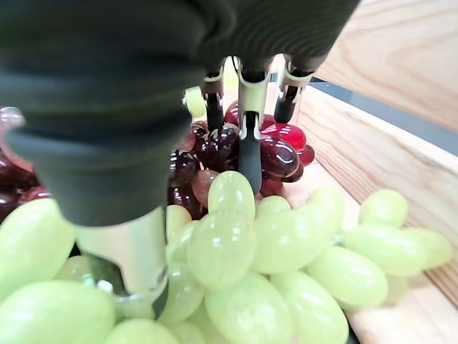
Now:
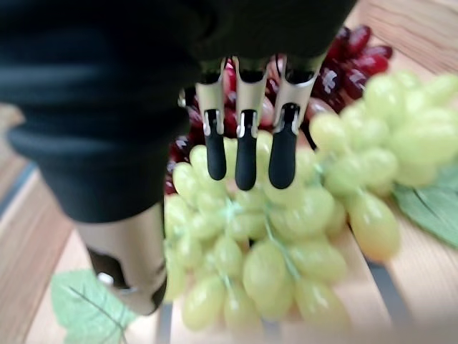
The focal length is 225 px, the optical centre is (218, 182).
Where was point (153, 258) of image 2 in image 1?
on the gripper
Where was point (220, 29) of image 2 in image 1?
on the gripper
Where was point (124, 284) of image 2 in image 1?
on the gripper
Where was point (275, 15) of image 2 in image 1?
on the gripper
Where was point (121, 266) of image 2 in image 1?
on the gripper
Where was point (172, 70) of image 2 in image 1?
on the gripper
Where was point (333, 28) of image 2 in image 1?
on the gripper
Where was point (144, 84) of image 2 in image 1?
on the gripper
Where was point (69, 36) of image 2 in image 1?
on the gripper
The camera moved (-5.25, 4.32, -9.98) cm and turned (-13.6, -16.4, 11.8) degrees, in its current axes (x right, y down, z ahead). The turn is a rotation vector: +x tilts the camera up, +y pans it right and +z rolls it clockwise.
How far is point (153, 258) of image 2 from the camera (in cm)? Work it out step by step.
In image 1: it moves with the camera, so can't triangulate
Depth by eye ≈ 7.5 cm
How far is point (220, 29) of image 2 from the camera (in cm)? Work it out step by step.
In image 1: it moves with the camera, so can't triangulate
Depth by eye ≈ 5.4 cm
